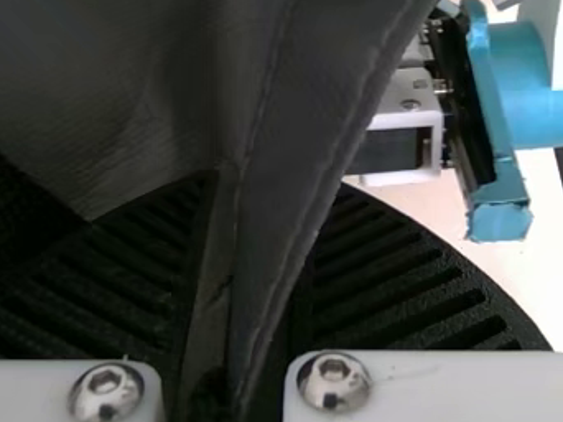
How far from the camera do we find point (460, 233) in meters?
0.447

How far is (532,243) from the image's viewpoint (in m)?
0.491

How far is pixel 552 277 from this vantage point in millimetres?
500

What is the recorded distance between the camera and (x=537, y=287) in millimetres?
489

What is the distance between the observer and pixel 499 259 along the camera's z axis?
1.533 feet

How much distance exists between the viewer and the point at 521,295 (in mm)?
478
